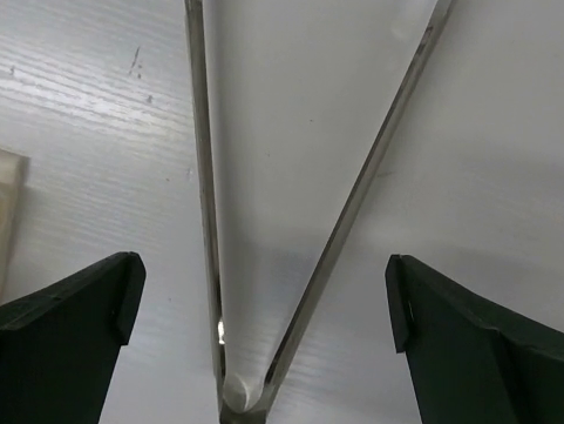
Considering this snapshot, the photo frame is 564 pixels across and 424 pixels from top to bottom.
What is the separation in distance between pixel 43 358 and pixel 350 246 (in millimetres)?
147

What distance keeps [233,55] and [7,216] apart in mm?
126

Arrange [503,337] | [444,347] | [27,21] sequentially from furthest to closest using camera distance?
[27,21] > [444,347] > [503,337]

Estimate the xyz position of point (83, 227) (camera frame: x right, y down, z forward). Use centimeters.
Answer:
(-9.3, 0.7, 21.6)

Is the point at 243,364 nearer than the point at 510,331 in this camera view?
No

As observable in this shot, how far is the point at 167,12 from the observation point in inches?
7.98

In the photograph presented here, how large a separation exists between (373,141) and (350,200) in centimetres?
2.9

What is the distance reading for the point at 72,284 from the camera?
0.373 ft

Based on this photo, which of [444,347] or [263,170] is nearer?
[444,347]

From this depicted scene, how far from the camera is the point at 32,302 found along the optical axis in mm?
102

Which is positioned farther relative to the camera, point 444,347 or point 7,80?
point 7,80

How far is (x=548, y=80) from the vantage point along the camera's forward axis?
20.7 centimetres

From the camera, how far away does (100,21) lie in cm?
20.3

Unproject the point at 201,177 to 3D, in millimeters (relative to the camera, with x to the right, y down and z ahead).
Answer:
(-37, -16, 213)

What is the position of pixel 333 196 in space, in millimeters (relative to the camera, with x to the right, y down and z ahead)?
(24, -7, 214)

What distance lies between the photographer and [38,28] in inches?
8.01

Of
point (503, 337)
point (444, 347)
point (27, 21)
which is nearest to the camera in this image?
point (503, 337)

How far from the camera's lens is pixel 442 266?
0.717ft

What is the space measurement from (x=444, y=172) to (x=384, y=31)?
0.069 m

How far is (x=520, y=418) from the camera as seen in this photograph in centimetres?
7.2

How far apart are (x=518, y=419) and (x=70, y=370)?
0.094 meters

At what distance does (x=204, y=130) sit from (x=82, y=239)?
0.253 feet

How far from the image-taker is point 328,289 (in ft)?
0.721
